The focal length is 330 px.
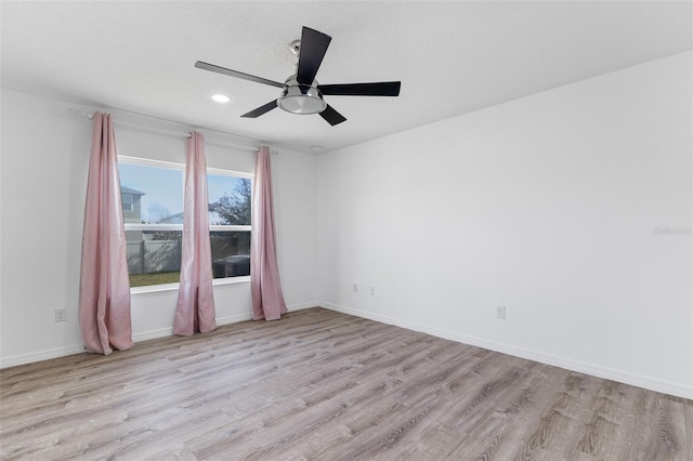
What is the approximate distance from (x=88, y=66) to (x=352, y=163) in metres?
3.26

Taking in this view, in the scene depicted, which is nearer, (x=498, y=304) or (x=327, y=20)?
(x=327, y=20)

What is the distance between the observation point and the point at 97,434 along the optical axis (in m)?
2.01

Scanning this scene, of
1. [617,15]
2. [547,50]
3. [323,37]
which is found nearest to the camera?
[323,37]

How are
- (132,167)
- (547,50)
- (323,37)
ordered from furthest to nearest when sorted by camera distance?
1. (132,167)
2. (547,50)
3. (323,37)

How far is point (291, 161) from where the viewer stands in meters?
5.29

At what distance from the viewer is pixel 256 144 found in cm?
480

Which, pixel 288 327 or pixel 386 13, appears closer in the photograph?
pixel 386 13

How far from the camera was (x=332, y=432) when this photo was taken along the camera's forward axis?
2023 millimetres

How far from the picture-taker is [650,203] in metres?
2.57

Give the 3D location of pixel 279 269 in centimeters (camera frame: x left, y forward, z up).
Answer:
(104, 510, -62)

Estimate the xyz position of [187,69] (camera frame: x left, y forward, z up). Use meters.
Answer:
(1.30, 2.68, 1.32)

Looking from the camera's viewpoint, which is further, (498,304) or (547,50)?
(498,304)

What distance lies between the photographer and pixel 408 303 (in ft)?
13.9

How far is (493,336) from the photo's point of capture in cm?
343

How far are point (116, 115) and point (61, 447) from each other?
3180mm

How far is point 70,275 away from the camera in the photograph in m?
3.35

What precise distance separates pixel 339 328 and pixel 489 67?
130 inches

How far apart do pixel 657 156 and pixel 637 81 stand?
0.63 metres

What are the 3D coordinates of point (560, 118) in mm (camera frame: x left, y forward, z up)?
(-1971, 3010, 1033)

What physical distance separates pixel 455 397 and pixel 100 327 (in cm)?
345

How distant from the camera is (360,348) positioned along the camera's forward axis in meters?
3.48

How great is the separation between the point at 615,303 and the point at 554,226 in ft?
2.55
